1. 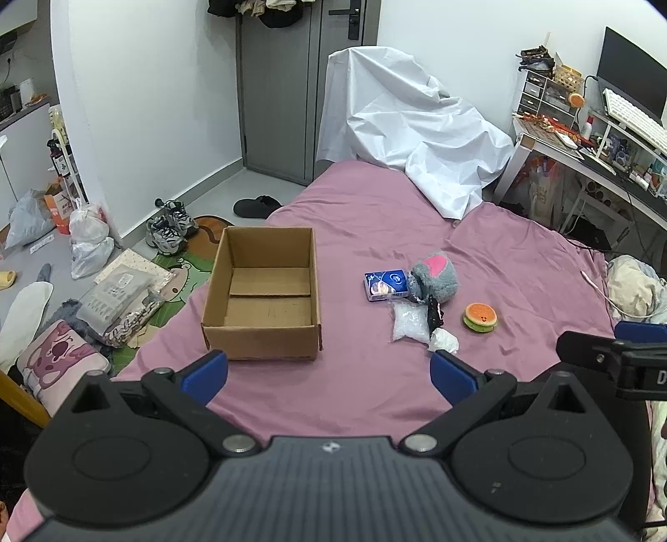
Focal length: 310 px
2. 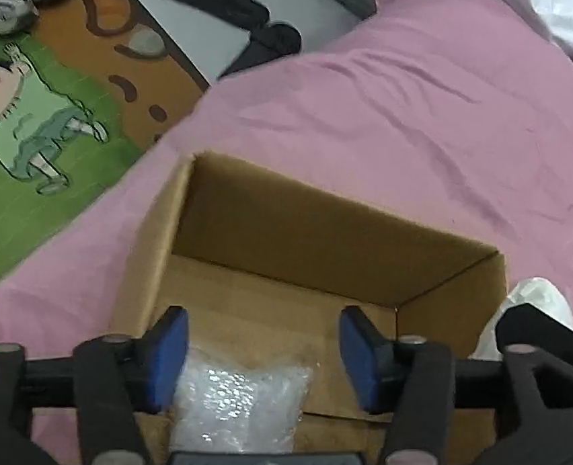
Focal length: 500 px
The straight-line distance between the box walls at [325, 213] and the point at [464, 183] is 18.2 cm.
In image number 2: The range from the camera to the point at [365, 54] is 39.4 cm.
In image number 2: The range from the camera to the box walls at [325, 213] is 21.3 cm.
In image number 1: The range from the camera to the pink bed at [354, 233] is 62.8 cm.
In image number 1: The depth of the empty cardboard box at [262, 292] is 51.3 cm.
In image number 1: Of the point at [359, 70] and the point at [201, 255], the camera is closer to the point at [359, 70].
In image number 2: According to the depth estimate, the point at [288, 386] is 22.6 cm from the camera.
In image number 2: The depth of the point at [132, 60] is 88.6 cm.
